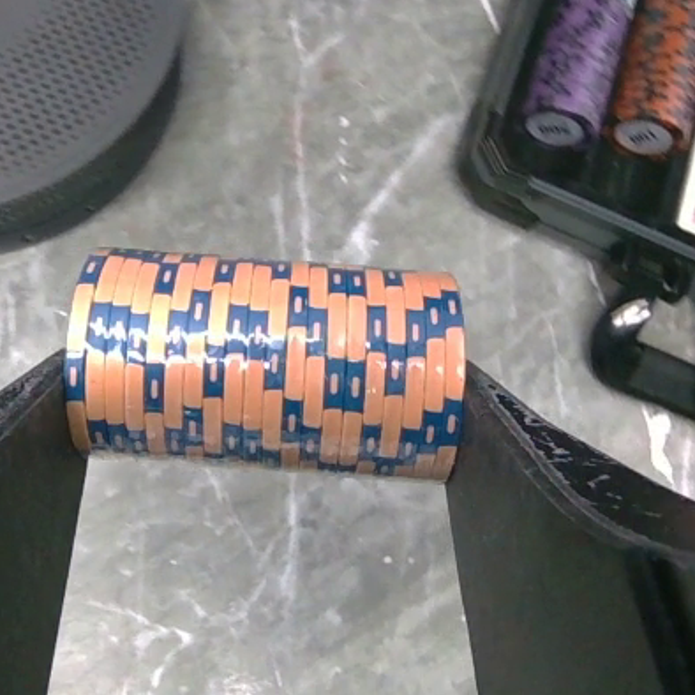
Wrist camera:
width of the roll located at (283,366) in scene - 3.5 cm
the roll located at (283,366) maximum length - 6.5 cm
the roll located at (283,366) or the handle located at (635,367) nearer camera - the roll
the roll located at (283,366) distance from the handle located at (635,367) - 28.8 cm
